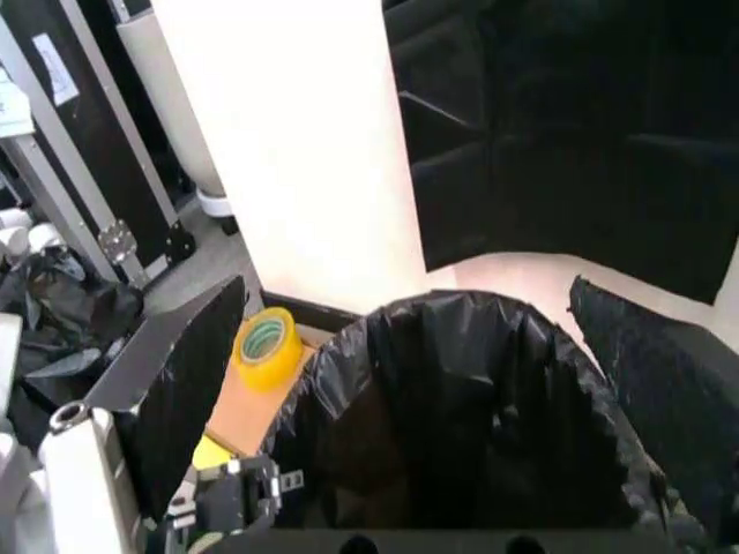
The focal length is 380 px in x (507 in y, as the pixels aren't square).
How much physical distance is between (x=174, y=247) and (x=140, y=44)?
425 mm

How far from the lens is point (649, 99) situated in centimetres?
30.7

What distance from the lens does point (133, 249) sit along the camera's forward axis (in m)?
1.04

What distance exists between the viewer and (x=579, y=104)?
1.104 ft

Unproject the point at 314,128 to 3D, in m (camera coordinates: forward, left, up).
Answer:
(0.560, 0.075, 0.170)

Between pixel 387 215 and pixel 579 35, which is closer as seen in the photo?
pixel 579 35

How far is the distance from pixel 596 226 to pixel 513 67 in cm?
15.2

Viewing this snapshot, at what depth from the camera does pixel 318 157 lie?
584mm

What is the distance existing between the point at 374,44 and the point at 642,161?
0.967 feet

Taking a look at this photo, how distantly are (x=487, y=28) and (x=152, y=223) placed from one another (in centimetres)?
103.6

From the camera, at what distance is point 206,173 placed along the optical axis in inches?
43.25

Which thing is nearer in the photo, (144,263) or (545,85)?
(545,85)

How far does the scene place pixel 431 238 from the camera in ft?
1.53

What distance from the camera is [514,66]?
0.35 meters

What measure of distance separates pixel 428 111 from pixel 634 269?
0.798ft

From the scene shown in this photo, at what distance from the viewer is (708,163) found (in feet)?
1.00

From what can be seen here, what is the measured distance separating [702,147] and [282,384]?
23.51 inches

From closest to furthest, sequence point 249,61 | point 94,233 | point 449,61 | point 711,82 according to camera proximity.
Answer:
point 711,82 < point 449,61 < point 249,61 < point 94,233

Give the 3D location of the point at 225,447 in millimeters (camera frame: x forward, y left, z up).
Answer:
(625, 233, -209)

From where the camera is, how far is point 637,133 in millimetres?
323

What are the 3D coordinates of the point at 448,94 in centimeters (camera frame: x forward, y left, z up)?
(38.1, -8.6, 14.3)

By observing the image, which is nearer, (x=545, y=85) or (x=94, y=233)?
(x=545, y=85)

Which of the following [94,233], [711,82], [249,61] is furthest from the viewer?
[94,233]
